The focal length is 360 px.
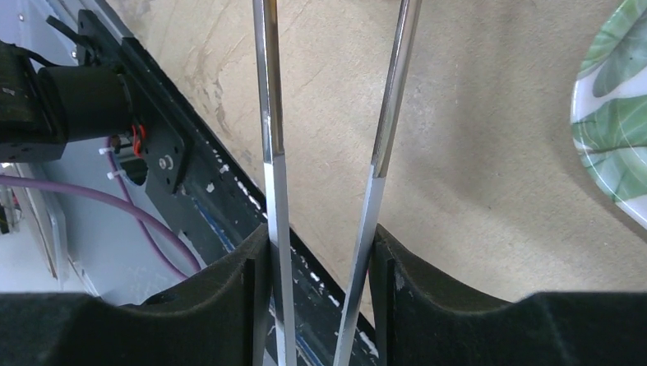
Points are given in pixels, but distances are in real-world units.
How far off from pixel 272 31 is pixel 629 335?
103mm

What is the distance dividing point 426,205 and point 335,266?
3.26 inches

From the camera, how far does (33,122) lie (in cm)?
25.6

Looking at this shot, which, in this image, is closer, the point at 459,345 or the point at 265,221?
the point at 459,345

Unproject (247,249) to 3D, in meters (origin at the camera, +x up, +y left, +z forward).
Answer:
(-0.021, 0.024, 0.110)

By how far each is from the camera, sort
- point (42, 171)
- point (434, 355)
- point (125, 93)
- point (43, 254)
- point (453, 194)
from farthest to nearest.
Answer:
point (43, 254)
point (42, 171)
point (125, 93)
point (453, 194)
point (434, 355)

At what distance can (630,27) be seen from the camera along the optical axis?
10.5cm

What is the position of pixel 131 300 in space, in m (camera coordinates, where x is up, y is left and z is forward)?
(-0.173, 0.284, 0.515)

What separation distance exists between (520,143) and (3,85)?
0.326 meters

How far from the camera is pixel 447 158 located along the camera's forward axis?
0.165 m

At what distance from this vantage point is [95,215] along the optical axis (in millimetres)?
504

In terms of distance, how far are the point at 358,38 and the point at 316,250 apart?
0.443 feet

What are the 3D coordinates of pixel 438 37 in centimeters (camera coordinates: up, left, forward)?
(6.3, -5.0, 15.3)

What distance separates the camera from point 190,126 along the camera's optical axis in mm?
295

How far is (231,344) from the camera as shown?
0.075 m

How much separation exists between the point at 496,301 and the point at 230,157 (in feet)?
0.795

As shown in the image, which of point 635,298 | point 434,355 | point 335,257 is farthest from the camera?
point 335,257

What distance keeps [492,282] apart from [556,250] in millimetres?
33

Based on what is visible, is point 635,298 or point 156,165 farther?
point 156,165

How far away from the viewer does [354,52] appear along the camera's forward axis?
18.2cm

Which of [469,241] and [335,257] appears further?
[335,257]

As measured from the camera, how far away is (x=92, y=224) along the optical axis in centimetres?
52.5

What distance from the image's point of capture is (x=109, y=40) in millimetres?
332
